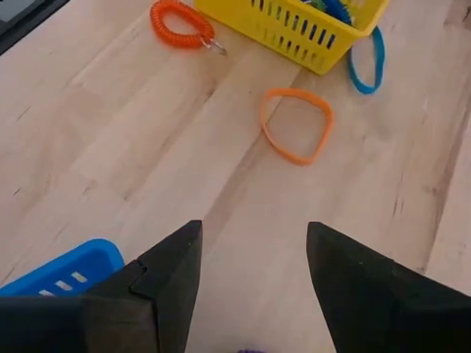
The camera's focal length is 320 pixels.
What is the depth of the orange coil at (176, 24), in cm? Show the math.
Real size ≈ 4.6 cm
Edge pixels: (152, 24), (209, 24)
Apparent size = 209 - 152 = 57 px
Depth = focal length × real size / apparent size = 320 × 4.6 / 57 = 25.8 cm
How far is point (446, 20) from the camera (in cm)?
30.3
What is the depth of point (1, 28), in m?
0.244
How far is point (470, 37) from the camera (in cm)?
29.6
